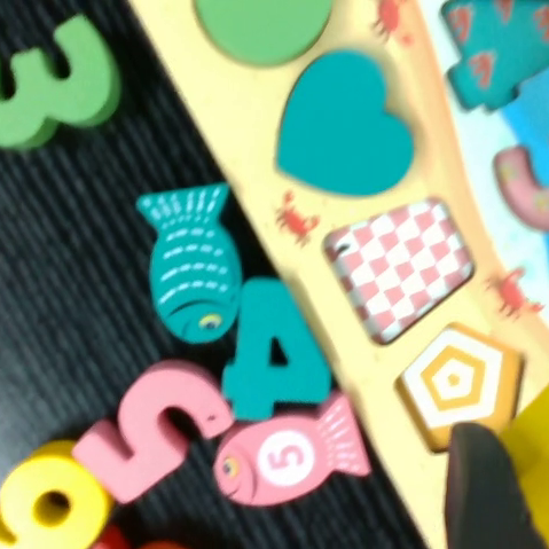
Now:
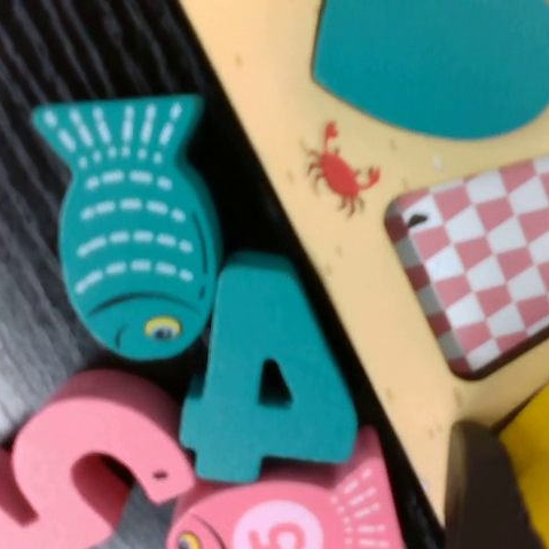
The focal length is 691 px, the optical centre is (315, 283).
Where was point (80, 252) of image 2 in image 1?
[163, 278]
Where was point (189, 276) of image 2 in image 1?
[225, 288]
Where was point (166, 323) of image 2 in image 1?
[212, 319]
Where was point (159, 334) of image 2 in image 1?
[208, 325]
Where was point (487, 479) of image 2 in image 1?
on the gripper
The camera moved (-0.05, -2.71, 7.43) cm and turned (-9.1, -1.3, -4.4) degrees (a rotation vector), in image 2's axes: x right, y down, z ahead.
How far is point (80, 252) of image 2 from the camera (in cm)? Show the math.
Same point in image 1: (163, 278)
Lens distortion: small
Without the rotation = (163, 278) rotated by (9.1, 1.3, 4.4) degrees = (182, 156)
Shift in x = 182 - 80 = 102 px
Pixels from centre = 182 - 315 = -133 px
Depth = (focal length · move right - pixels from centre · move ahead) / shift = (691 · (-0.05) - (-133) · 7.43) / 102 = (-34.55 - (-988.19)) / 102 = 953.64 / 102 = 9.3 cm
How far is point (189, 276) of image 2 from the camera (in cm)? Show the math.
Same point in image 1: (225, 288)
Lens distortion: small
Without the rotation = (225, 288) rotated by (9.1, 1.3, 4.4) degrees = (244, 171)
Shift in y = 171 - 276 = -105 px
Pixels from centre = 171 - 283 = -112 px
Depth = (focal length · move down - pixels from centre · move ahead) / shift = (691 · (-2.71) - (-112) · 7.43) / (-105) = (-1872.61 - (-832.16)) / (-105) = -1040.45 / (-105) = 9.9 cm
